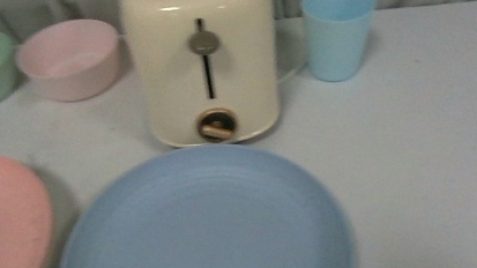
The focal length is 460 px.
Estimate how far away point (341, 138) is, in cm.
46.3
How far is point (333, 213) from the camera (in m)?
0.38
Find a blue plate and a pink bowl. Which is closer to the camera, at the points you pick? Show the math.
Blue plate: pixel (216, 250), depth ≈ 38.3 cm
Pink bowl: pixel (69, 59), depth ≈ 58.1 cm
Compare the depths: 38.3 < 58.1
Closer to the camera: blue plate
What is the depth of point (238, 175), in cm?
42.8
